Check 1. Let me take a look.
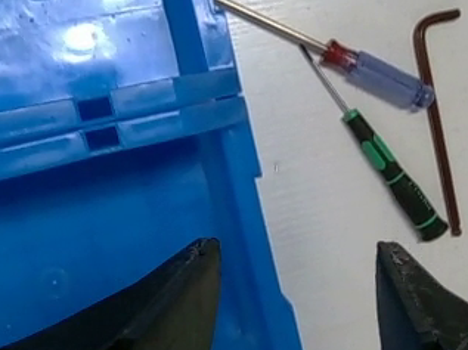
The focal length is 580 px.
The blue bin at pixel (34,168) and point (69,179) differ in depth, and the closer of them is the blue bin at pixel (34,168).
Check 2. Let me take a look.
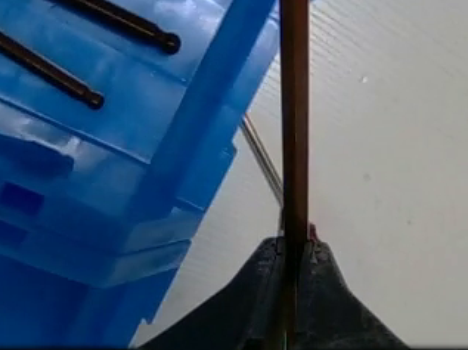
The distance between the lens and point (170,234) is 8.6in.
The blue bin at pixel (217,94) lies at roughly 9.8in from the camera.
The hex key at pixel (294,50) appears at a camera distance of 4.6in.
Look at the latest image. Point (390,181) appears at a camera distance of 12.7in.
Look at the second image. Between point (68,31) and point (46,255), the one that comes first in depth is point (46,255).
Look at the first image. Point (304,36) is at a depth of 13.4in.
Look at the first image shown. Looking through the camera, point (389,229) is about 14.3in away.
